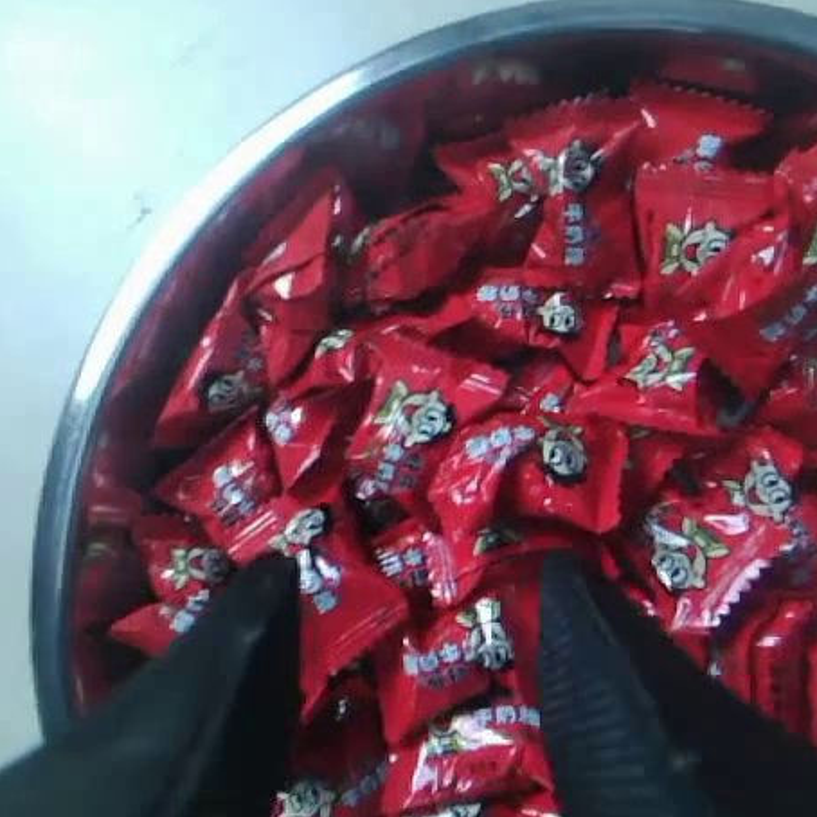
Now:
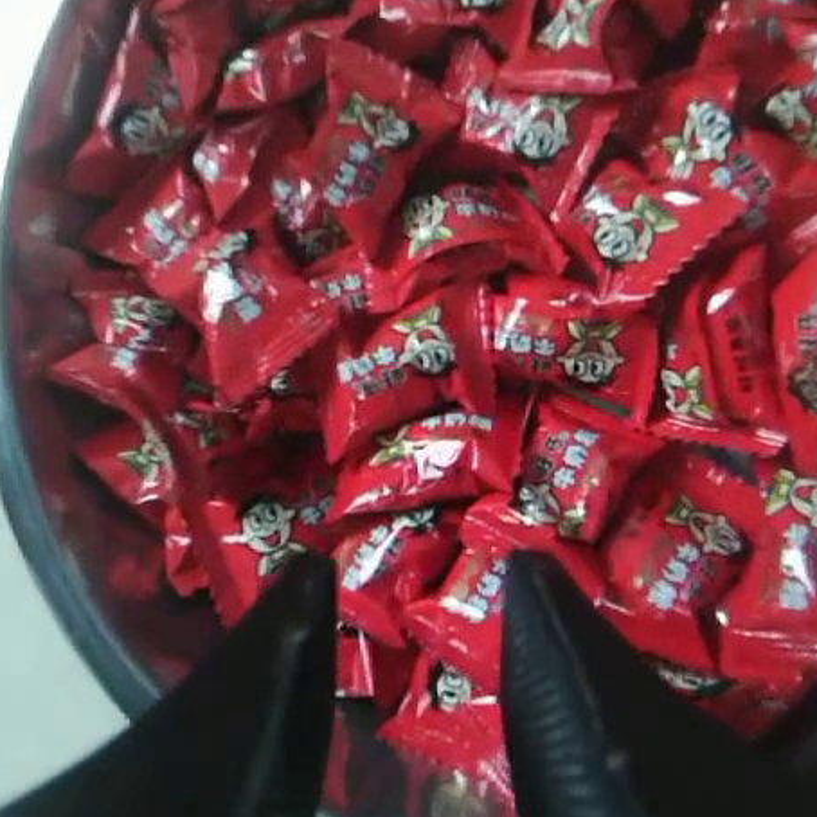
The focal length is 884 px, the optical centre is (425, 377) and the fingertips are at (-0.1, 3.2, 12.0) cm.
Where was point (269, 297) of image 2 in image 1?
[344, 590]
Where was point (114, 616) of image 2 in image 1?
out of view
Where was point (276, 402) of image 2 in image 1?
[333, 682]
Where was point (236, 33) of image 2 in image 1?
[331, 318]
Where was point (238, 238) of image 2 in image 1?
[316, 521]
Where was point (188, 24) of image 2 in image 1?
[283, 302]
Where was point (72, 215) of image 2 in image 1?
[145, 461]
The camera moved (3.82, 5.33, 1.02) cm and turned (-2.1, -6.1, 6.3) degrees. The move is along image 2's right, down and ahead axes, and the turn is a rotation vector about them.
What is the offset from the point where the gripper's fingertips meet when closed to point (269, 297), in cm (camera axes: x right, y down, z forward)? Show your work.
In image 1: (344, 590)
Lens distortion: small
Without the rotation = (344, 590) rotated by (2.1, 6.1, -6.3) degrees = (460, 558)
Disparity in y = 558 − 297 = 261 px
Pixels from centre = 558 − 377 = 181 px
Depth = (focal length × move down − pixels from centre × move ahead) ÷ disparity = (884 × 5.33 − 181 × 1.02) ÷ 261 = (4711.72 − 184.62) ÷ 261 = 4527.1 ÷ 261 = 17.3 cm
Right of the camera = (x − centre x) × depth ÷ focal length = (269 − 425) × 17.3 ÷ 884 = -3.1 cm
Down from the camera = (y − centre y) × depth ÷ focal length = (297 − 377) × 17.3 ÷ 884 = -1.6 cm
From the fingertips = (right, down, depth) − fingertips = (-3.1, -1.6, 17.3) − (-0.1, 3.2, 12.0) = (-3.0, -4.8, 5.3) cm
Between the fingers? no
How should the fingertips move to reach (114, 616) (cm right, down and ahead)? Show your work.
In image 1: out of view, so can't triangulate
Depth by eye ≈ 17.8 cm
Right of the camera = (x − centre x) × depth ÷ focal length = (114 − 425) × 17.8 ÷ 884 = -6.3 cm
Down from the camera = (y − centre y) × depth ÷ focal length = (616 − 377) × 17.8 ÷ 884 = 4.8 cm
From the fingertips = (right, down, depth) − fingertips = (-6.3, 4.8, 17.8) − (-0.1, 3.2, 12.0) = (-6.2, 1.6, 5.8) cm
Between the fingers? no
